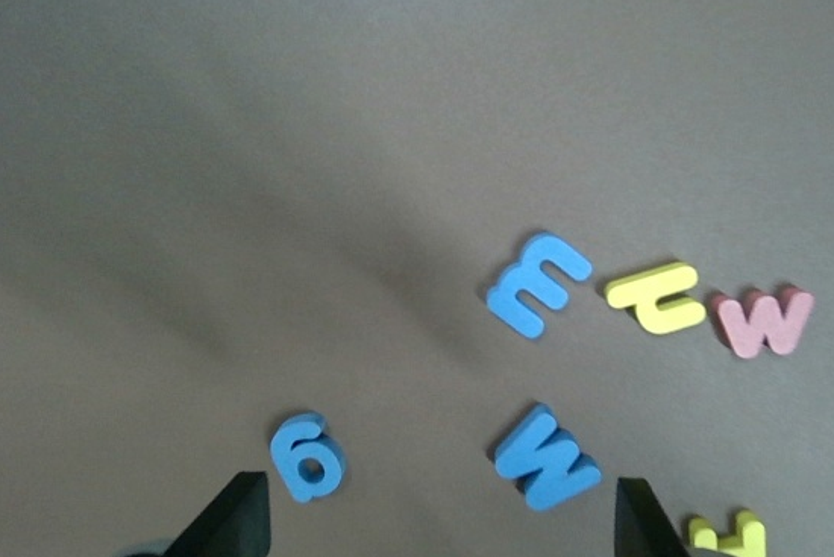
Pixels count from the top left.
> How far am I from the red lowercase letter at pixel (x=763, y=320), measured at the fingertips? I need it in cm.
13.7 centimetres
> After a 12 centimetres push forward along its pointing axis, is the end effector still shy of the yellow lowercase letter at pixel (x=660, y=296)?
nope
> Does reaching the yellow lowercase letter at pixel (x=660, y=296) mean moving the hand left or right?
right
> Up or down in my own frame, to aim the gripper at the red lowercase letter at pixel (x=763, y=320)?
up
